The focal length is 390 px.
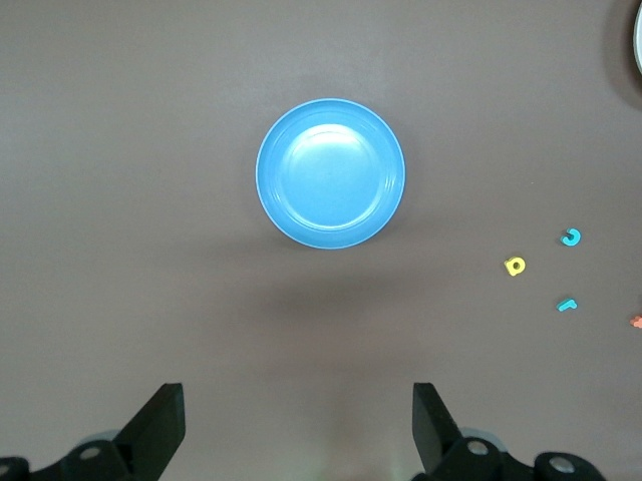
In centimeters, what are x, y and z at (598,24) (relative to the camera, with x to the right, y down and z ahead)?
(34.9, -28.1, 49.1)

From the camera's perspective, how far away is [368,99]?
0.514m

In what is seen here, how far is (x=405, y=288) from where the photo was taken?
1.890ft

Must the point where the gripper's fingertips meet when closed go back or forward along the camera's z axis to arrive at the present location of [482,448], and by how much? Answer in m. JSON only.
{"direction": "back", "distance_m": 0.062}

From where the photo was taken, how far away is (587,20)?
19.30 inches

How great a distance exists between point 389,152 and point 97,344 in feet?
1.721

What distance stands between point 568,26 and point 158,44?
20.66 inches

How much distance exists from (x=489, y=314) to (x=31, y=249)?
0.684 metres

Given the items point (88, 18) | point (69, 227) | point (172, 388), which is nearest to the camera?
point (172, 388)

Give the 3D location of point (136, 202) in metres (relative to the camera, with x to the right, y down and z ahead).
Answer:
(-0.264, -0.059, 0.546)

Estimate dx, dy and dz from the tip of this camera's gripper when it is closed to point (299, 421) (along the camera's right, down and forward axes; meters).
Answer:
(-0.030, 0.226, 0.466)

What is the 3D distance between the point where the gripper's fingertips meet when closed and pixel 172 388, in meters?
0.051

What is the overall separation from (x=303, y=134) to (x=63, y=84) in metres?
0.323

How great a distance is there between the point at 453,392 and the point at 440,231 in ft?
0.867

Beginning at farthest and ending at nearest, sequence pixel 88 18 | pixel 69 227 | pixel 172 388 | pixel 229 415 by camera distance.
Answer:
1. pixel 229 415
2. pixel 69 227
3. pixel 88 18
4. pixel 172 388

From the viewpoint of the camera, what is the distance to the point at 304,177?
0.534m

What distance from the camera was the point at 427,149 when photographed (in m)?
0.529

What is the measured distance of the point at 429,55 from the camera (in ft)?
1.642

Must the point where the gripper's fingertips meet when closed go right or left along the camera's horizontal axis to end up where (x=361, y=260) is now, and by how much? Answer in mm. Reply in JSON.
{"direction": "right", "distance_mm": 65}

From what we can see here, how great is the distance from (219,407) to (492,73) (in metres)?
0.635

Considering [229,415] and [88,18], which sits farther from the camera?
[229,415]

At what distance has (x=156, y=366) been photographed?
607 mm

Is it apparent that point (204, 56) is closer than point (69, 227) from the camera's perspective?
Yes

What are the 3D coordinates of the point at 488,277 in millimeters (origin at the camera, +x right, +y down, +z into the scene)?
(242, 48, 572)

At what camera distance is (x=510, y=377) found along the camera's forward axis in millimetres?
611

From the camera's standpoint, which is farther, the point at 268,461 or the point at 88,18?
the point at 268,461

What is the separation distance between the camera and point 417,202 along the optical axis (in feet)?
1.792
